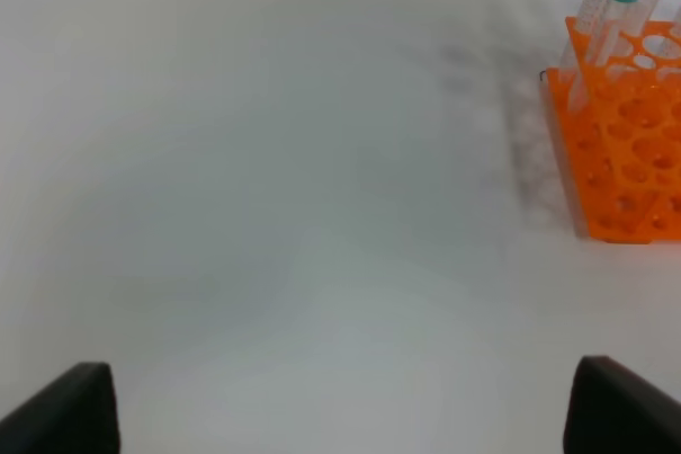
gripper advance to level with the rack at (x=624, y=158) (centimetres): 34.0
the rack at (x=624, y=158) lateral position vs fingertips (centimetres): right 19.6
